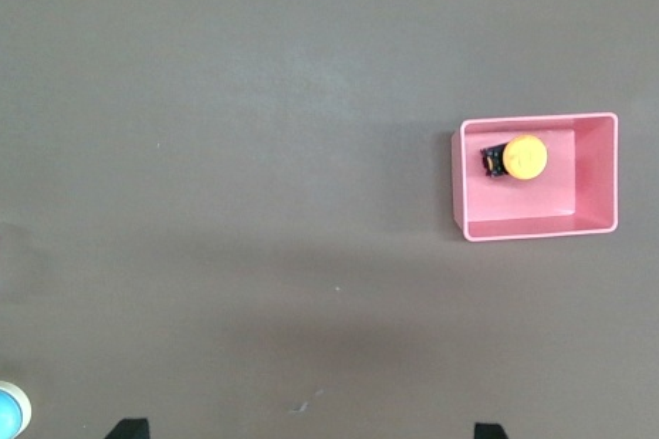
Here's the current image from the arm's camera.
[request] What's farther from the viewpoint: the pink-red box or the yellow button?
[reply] pink-red box
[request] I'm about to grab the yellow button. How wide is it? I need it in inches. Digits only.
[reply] 1.5
